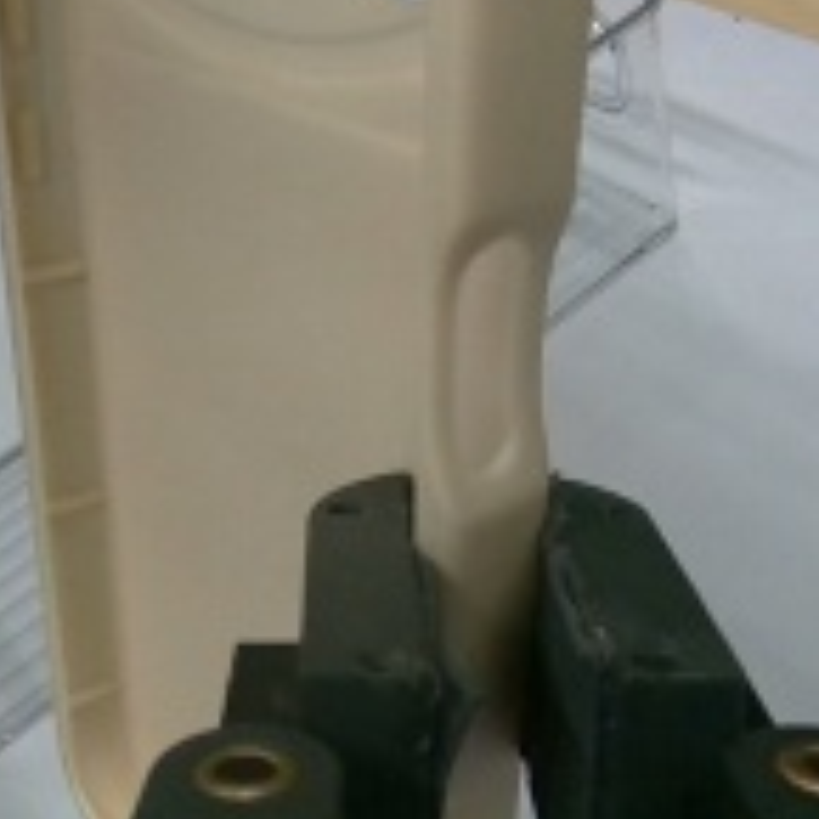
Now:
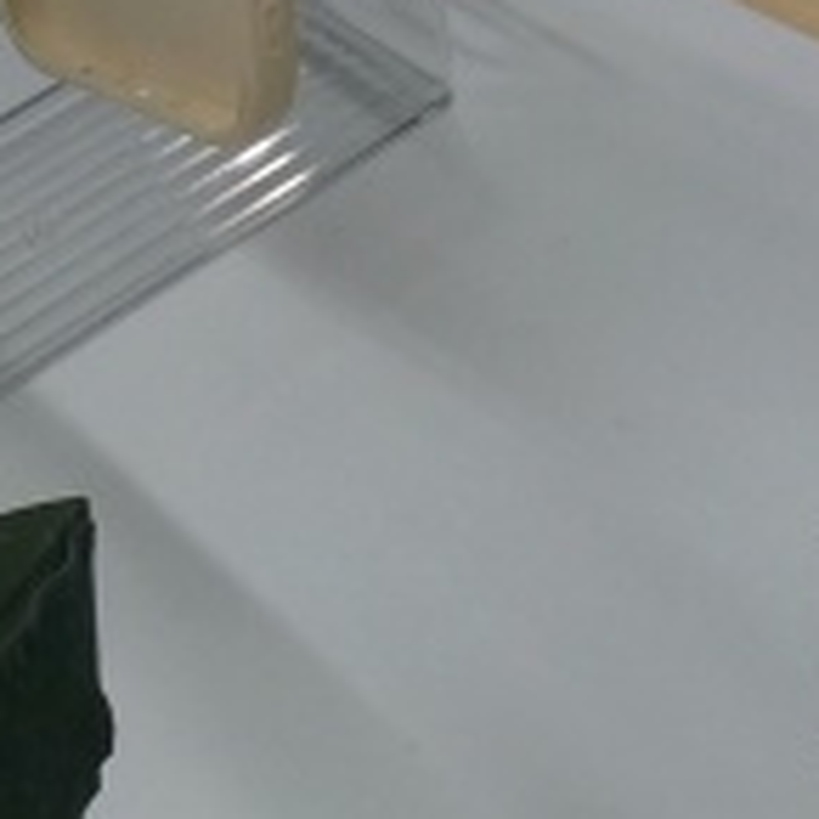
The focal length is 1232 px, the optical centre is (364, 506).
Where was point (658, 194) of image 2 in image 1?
out of view
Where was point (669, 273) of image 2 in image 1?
out of view
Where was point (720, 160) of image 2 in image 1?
out of view
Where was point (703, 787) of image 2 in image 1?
out of view
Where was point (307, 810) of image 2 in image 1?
out of view
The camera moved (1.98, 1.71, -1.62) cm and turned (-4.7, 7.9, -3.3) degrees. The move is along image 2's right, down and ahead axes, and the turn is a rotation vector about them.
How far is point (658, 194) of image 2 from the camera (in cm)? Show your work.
Same point in image 1: out of view, so can't triangulate
Depth by eye ≈ 33.7 cm
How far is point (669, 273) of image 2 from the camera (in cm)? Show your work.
Same point in image 1: out of view, so can't triangulate
Depth by eye ≈ 32.1 cm
